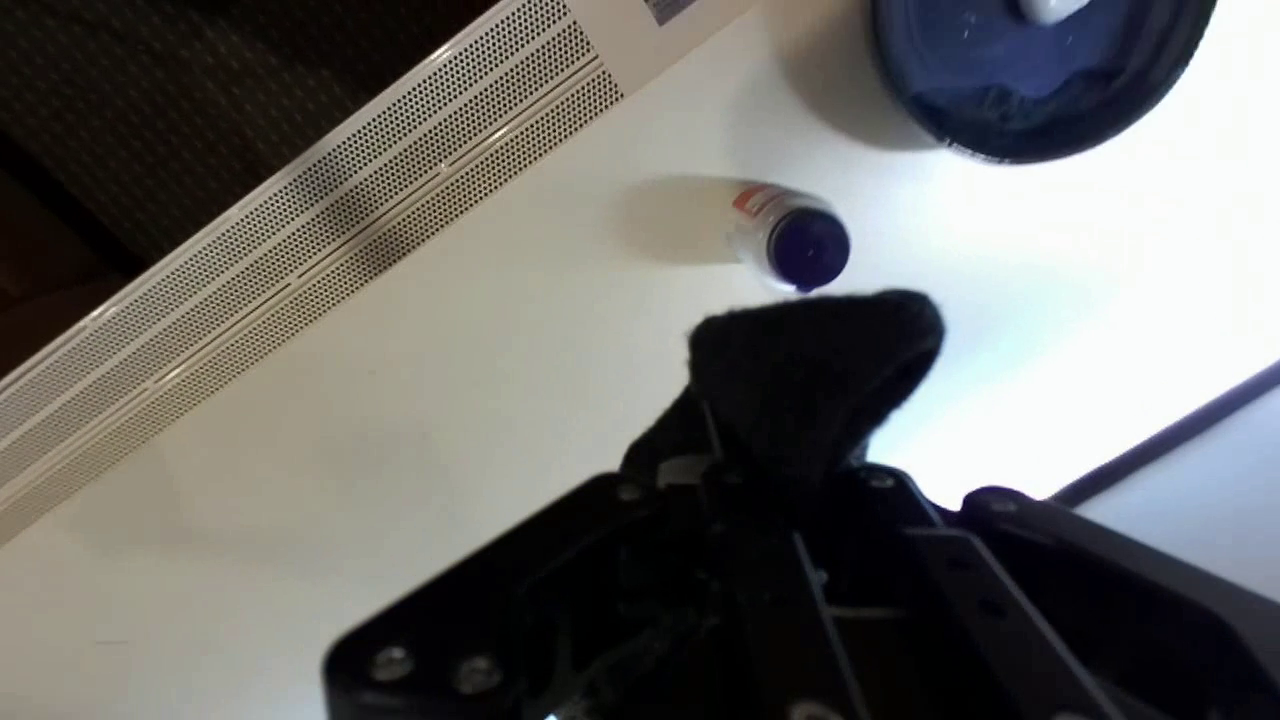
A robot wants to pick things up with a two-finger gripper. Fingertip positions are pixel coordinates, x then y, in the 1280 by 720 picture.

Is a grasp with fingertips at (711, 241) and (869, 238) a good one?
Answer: Yes

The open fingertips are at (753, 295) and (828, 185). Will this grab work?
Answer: Yes

